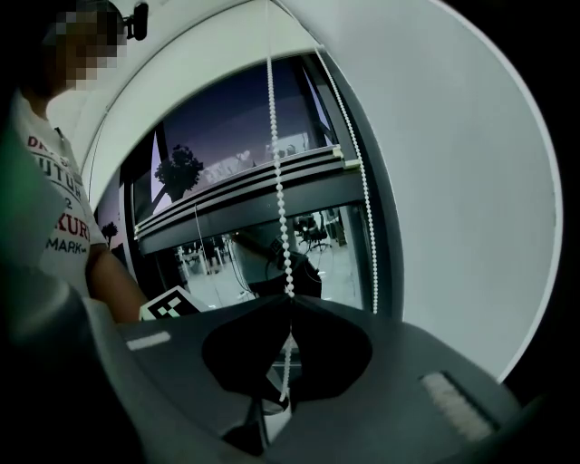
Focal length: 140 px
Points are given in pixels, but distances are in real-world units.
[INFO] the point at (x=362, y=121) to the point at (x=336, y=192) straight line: 16 centimeters
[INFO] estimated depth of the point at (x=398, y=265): 23 centimeters
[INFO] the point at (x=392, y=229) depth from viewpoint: 23 centimeters
